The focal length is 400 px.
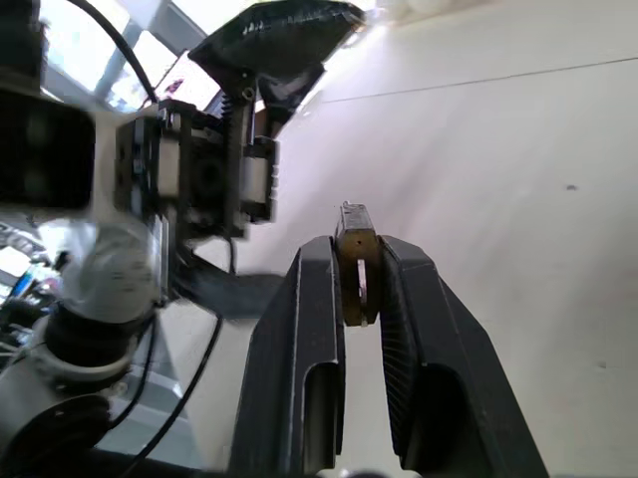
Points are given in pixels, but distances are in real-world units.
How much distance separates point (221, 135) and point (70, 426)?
0.244m

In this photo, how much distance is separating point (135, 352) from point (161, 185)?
187mm

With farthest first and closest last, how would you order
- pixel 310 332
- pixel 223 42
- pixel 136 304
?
1. pixel 136 304
2. pixel 223 42
3. pixel 310 332

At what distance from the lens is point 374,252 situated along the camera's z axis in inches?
3.54

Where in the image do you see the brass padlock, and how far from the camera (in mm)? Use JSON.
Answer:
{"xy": [354, 274], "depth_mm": 90}

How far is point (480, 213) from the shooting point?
24.0 cm

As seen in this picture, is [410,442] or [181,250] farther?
[181,250]

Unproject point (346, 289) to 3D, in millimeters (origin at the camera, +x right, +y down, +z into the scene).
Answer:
(7, 12, 90)

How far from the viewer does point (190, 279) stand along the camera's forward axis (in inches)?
5.63

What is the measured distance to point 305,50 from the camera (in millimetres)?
126

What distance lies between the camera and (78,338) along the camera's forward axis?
0.247 metres

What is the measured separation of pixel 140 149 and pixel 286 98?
6.4 centimetres

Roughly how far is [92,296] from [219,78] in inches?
6.21

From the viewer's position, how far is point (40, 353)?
0.836 feet

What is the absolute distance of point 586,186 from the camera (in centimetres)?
19.7

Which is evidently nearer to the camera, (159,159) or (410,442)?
(410,442)

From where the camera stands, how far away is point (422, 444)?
66 millimetres

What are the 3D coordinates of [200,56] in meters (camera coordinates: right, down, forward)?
(-0.043, -0.069, 0.147)
